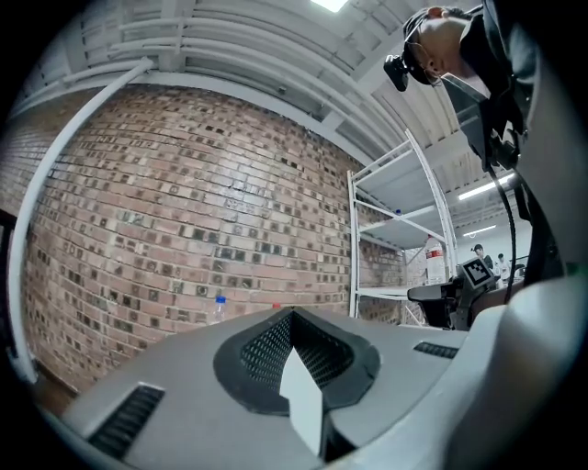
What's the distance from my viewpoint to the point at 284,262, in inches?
about 28.7 in
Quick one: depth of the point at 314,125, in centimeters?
about 118.9 cm
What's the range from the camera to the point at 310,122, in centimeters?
about 117.4 cm
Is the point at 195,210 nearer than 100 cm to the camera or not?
yep
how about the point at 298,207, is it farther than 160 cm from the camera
nope
